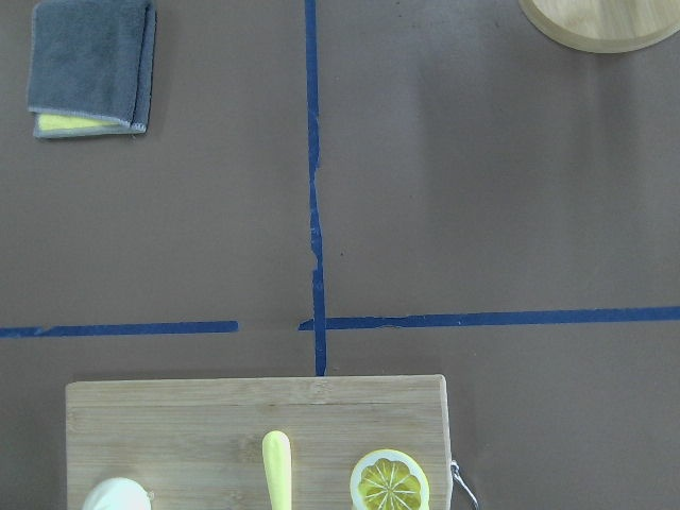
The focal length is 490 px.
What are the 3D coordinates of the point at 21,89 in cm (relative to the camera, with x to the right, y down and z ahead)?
(-31.4, -16.1, 48.1)

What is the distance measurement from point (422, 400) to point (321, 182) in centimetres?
19.4

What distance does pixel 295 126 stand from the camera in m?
0.424

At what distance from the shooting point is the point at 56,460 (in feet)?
1.475

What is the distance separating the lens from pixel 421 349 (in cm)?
39.2

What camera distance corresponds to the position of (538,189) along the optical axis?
1.255ft

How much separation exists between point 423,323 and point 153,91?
1.051 ft

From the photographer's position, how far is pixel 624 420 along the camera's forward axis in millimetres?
361

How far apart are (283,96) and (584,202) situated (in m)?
0.262

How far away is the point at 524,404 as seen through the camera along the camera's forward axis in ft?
1.230

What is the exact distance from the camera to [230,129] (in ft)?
1.430

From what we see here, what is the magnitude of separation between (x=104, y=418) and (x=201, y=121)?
27.4 centimetres

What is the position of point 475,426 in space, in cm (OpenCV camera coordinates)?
(10.4, 13.4, 38.1)

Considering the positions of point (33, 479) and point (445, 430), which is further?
point (33, 479)

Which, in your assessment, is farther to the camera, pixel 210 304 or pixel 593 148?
pixel 210 304

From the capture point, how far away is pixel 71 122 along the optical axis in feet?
1.490

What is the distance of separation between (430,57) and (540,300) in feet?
0.703

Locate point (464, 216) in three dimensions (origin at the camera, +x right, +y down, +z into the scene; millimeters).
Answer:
(99, -30, 392)

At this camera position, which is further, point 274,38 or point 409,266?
point 274,38

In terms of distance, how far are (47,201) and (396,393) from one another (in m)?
0.371

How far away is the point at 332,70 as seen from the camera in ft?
1.381
